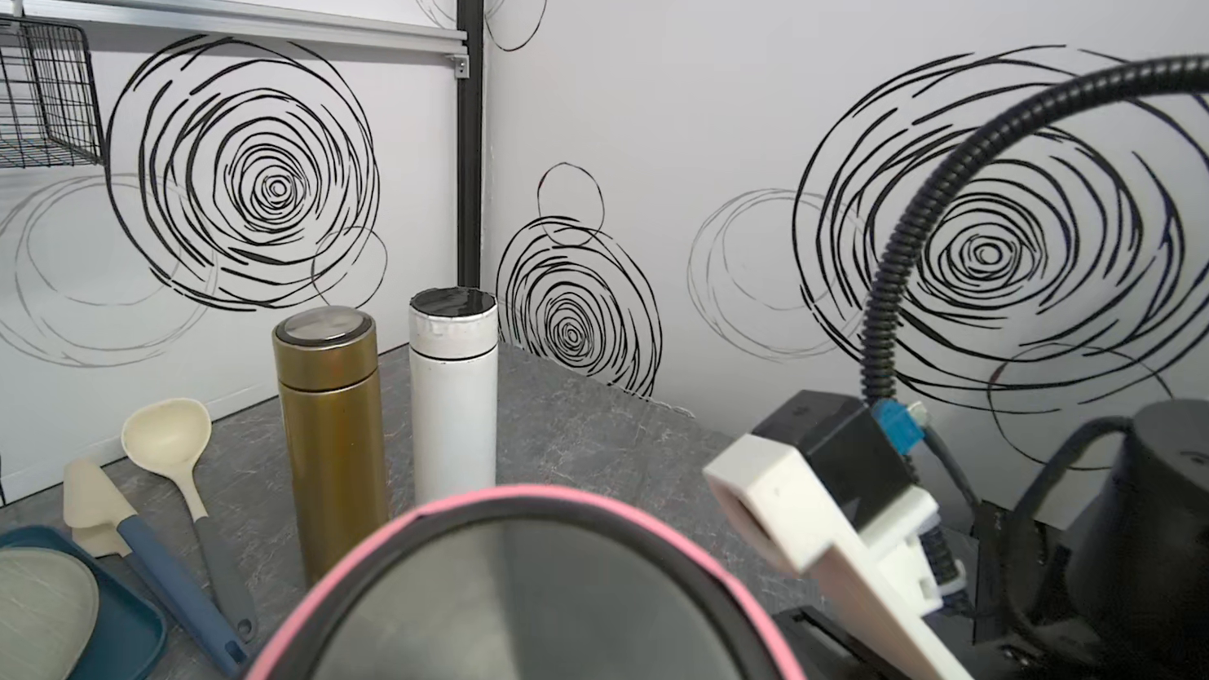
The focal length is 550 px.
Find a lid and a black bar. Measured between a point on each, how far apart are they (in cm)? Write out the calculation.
Lid: pixel (452, 320), depth ~ 36.2 cm
Black bar: pixel (463, 266), depth ~ 94.0 cm
Difference in the image plane ~ 8.8 cm
Depth difference = 94.0 - 36.2 = 57.8 cm
Distance = sqrt(difference in the image plane**2 + depth difference**2) = sqrt(8.8**2 + 57.8**2) = 58.5 cm
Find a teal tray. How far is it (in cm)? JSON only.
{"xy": [126, 643], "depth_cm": 38.3}
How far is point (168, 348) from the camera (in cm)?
62.8
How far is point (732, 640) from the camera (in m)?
0.066
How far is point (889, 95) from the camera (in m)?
0.530
